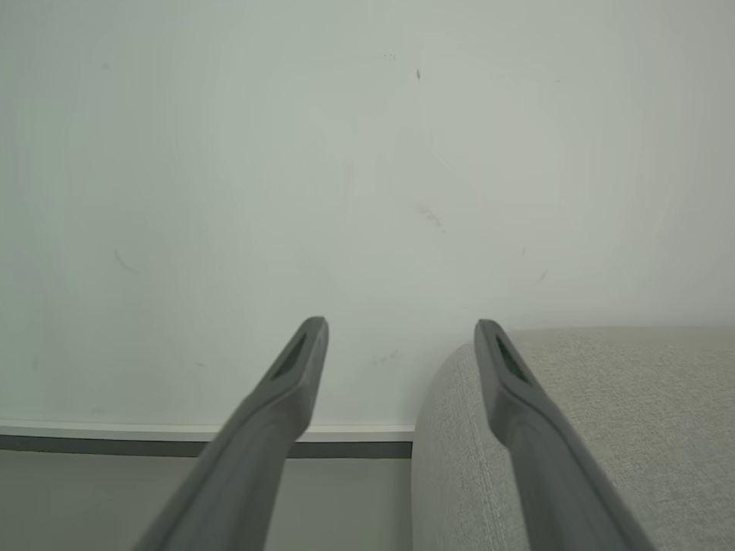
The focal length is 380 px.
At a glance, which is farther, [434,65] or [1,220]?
[1,220]

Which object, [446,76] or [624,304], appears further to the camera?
[624,304]

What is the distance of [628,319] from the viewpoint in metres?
0.529

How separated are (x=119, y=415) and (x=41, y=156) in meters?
0.426

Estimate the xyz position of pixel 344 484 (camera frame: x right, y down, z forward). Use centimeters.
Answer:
(-4.1, 35.7, 61.9)

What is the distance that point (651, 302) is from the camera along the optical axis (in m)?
0.517

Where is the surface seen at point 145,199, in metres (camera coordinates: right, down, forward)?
(-0.288, -0.098, 0.525)

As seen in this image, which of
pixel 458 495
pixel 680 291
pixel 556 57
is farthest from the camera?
pixel 680 291

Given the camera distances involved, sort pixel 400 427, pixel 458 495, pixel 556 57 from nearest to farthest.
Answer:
1. pixel 458 495
2. pixel 556 57
3. pixel 400 427

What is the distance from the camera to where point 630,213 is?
1.549ft

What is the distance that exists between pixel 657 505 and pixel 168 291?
1.995 ft

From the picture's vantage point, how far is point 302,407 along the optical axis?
0.086 metres

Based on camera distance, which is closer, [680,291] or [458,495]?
[458,495]

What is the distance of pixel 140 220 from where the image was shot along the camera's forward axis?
0.536m

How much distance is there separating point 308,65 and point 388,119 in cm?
10.6

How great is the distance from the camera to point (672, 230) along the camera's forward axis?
1.555 feet

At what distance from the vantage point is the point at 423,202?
49.4 cm

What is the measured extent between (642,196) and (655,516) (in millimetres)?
418

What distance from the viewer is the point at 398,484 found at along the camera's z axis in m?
0.612

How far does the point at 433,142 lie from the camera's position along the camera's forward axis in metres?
0.466

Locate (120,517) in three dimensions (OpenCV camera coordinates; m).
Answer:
(-0.382, 0.374, 0.576)

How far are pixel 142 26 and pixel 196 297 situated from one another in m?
0.332

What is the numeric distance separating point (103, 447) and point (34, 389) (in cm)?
15.0
